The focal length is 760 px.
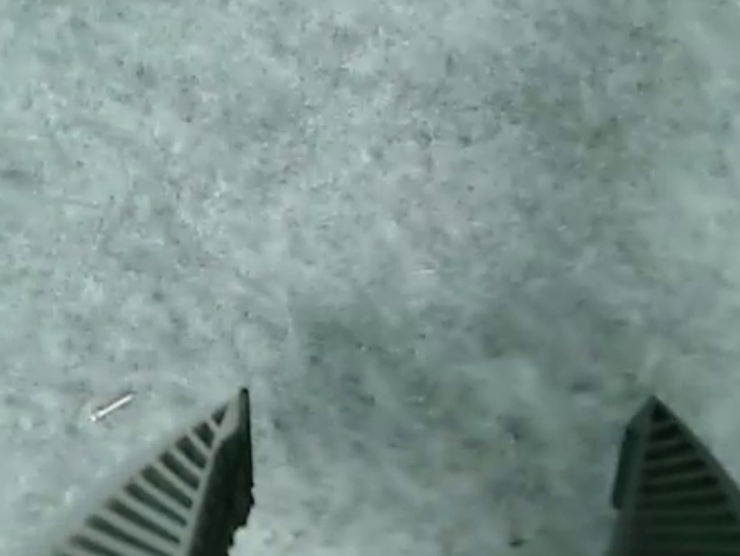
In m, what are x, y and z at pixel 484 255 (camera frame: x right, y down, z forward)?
(0.021, -0.004, 0.143)

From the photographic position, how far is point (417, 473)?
0.142m

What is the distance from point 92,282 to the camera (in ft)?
0.430

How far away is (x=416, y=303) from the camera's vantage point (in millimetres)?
141

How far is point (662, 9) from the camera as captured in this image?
0.144 metres

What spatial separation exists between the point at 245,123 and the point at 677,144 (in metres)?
0.079

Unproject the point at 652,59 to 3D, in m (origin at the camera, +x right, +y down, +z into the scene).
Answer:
(0.052, -0.040, 0.144)

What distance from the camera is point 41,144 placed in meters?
0.128

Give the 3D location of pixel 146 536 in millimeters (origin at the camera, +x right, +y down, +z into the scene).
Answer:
(-26, 30, 88)

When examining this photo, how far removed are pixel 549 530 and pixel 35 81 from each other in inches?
4.87

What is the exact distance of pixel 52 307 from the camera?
0.426 feet

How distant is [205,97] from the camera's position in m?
0.133

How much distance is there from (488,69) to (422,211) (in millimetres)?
29

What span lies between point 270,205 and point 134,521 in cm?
6.4

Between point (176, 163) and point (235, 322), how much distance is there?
0.030 meters

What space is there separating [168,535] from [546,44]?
10.7 cm

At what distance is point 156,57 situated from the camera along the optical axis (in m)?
0.132

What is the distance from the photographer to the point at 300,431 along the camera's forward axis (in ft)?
0.452
